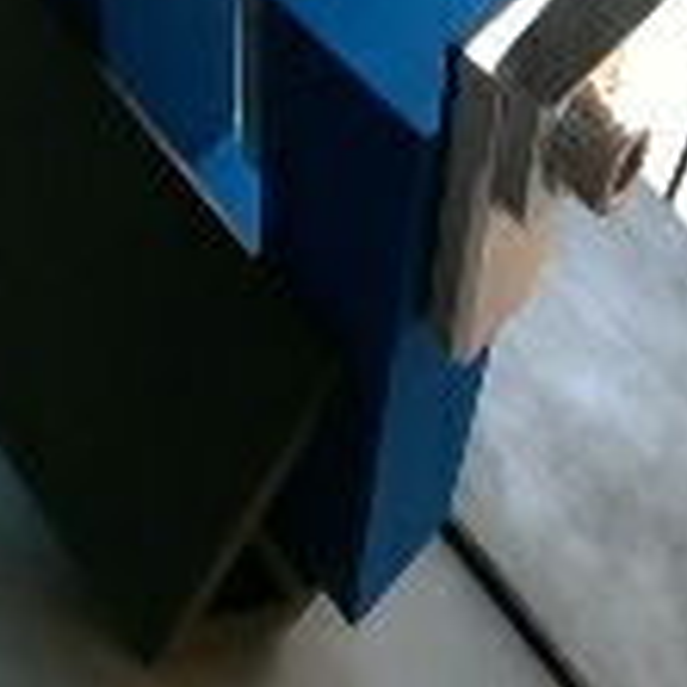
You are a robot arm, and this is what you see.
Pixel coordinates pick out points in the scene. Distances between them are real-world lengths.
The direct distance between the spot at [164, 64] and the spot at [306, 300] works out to 0.055 m.
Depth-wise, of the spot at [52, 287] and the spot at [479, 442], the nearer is the spot at [52, 287].
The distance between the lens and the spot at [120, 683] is 0.144 m.
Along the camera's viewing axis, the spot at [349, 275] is 0.136 m out.
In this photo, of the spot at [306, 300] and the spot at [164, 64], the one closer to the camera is the spot at [306, 300].
